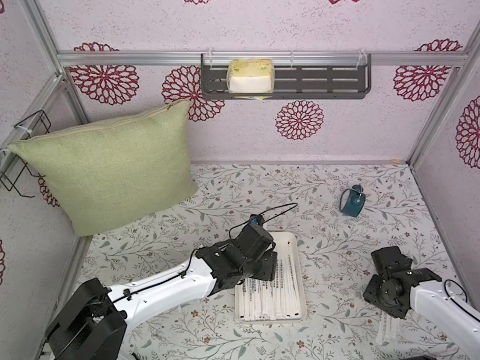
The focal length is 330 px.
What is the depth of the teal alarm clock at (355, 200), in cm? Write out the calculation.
Real size ≈ 10.3 cm
Opposite edges: (350, 215), (360, 184)
Apparent size = √((360 - 350)² + (215 - 184)²) = 33 px
Depth = focal length × real size / apparent size = 330 × 10.3 / 33 = 103.0 cm
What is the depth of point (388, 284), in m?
0.659
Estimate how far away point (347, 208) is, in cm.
104.7
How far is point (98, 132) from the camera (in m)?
0.802
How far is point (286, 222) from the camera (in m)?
1.074
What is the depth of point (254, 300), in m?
0.893
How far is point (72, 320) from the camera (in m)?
0.451
